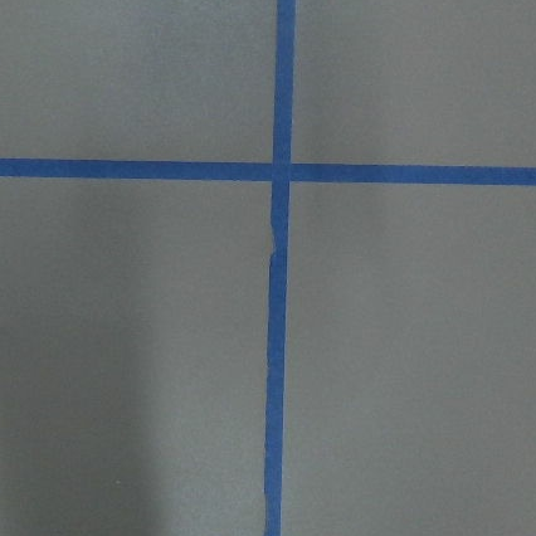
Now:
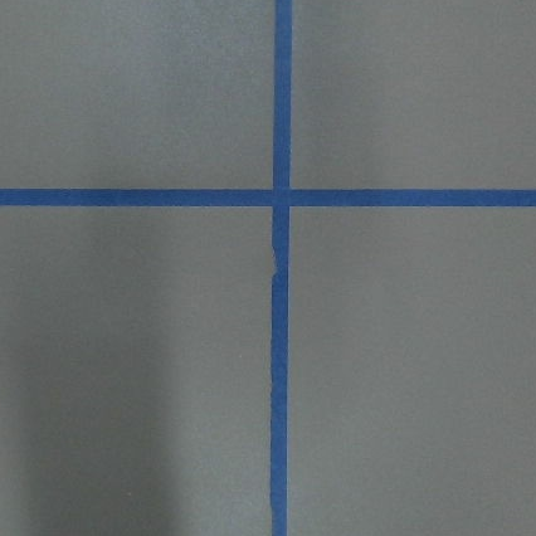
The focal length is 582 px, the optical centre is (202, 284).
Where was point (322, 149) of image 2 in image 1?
[325, 120]
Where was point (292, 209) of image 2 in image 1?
[292, 184]
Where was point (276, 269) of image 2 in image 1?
[274, 248]
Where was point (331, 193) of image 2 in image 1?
[334, 168]
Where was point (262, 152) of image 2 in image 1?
[261, 123]
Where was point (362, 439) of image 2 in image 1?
[361, 427]
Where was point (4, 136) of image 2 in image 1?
out of view
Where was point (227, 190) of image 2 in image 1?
[223, 163]
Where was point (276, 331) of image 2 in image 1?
[273, 313]
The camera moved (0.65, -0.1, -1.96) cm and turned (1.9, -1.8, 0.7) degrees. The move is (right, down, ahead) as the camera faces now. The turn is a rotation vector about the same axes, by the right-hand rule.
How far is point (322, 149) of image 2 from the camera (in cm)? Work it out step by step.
Match in image 1: (325, 120)
Lens distortion: small
With the camera's turn undone = (325, 120) rotated by (-1.9, 1.8, -0.7) degrees = (341, 138)
Shift in x = 341 − 322 = 19 px
Pixels from centre = 341 − 202 = 139 px
Depth = (focal length × move right − pixels from centre × move ahead) / shift = (582 × 0.65 − 139 × (-1.96)) / 19 = (378.3 − (-272.44)) / 19 = 650.74 / 19 = 34.2 cm
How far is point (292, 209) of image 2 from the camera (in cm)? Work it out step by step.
Match in image 1: (292, 184)
Lens distortion: small
With the camera's turn undone = (292, 184) rotated by (-1.9, 1.8, -0.7) degrees = (309, 202)
Shift in x = 309 − 292 = 17 px
Pixels from centre = 309 − 202 = 107 px
Depth = (focal length × move right − pixels from centre × move ahead) / shift = (582 × 0.65 − 107 × (-1.96)) / 17 = (378.3 − (-209.72)) / 17 = 588.02 / 17 = 34.6 cm
